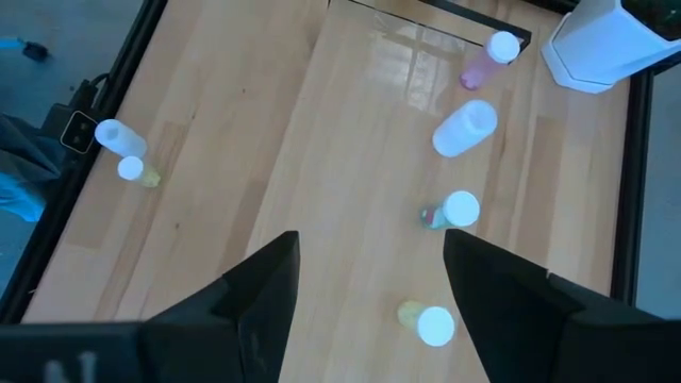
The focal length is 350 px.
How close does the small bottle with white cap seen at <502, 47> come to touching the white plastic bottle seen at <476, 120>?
approximately 4 cm
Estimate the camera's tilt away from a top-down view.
approximately 13°
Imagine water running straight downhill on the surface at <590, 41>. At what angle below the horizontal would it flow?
approximately 81°
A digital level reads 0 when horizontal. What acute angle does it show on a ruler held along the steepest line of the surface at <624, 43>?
approximately 85°
